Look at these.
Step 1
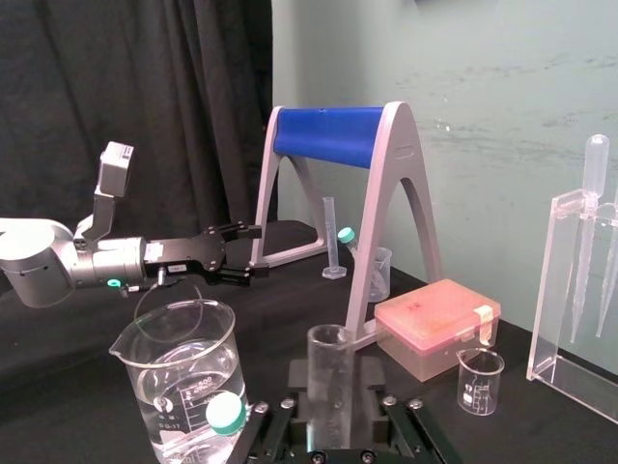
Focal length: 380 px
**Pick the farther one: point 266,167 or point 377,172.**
point 266,167

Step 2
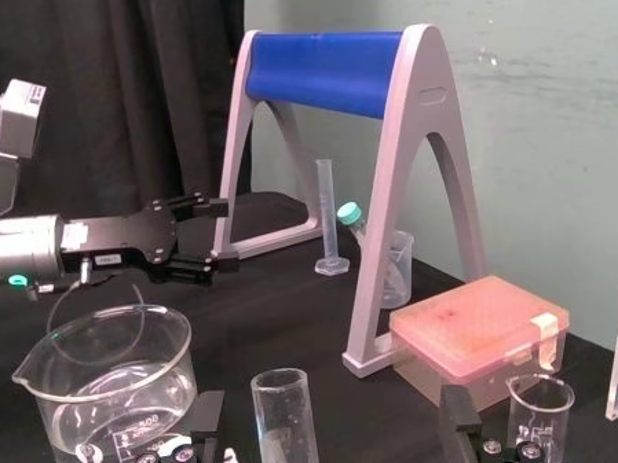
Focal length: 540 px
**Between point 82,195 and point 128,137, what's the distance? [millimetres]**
approx. 223 mm

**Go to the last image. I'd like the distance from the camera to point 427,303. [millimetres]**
approx. 453 mm

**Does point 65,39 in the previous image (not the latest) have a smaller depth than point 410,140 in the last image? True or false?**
false

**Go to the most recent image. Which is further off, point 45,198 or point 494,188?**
point 45,198

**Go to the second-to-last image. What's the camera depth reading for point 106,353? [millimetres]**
approx. 485 mm

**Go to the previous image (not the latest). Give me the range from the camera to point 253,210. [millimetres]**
approx. 1042 mm

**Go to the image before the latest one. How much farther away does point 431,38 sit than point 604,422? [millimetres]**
approx. 457 mm

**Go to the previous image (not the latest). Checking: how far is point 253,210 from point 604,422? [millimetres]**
approx. 859 mm

